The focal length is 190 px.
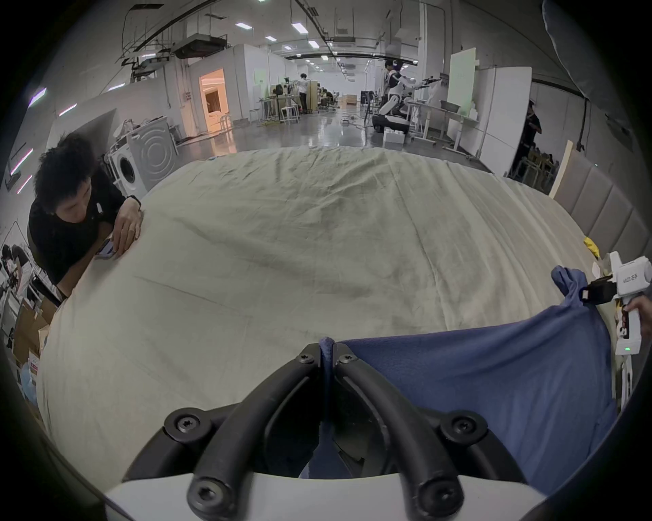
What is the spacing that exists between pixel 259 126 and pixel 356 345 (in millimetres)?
5842

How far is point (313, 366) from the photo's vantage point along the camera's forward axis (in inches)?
3.32

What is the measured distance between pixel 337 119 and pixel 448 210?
5.22 meters

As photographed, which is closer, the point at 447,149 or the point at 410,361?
the point at 410,361

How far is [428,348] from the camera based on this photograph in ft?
0.44

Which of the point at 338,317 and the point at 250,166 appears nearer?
the point at 338,317

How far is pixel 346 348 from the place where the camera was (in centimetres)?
9.8

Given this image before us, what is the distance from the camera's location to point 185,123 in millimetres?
4172

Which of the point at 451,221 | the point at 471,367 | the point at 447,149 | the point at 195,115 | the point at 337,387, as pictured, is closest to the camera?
the point at 337,387

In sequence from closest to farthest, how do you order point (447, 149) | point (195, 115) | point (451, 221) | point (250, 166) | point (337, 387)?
1. point (337, 387)
2. point (451, 221)
3. point (250, 166)
4. point (447, 149)
5. point (195, 115)

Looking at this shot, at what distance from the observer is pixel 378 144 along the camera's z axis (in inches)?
101.45

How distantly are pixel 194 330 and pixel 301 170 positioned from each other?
0.44m

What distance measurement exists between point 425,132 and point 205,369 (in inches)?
161.09

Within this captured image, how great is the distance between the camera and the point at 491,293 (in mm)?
206

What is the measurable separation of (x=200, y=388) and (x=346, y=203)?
13.93 inches

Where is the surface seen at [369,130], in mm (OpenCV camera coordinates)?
(869, -2627, 3243)

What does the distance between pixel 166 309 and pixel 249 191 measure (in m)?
0.30

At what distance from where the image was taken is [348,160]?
0.52 metres

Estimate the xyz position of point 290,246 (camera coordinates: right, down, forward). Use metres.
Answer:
(-0.051, -0.021, 0.270)

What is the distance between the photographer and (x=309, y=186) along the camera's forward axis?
39.9cm

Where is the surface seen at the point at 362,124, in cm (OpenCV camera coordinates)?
(81.3, -306.9, 359.1)

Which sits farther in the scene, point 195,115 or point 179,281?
point 195,115

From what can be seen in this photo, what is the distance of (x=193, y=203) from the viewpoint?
386 mm
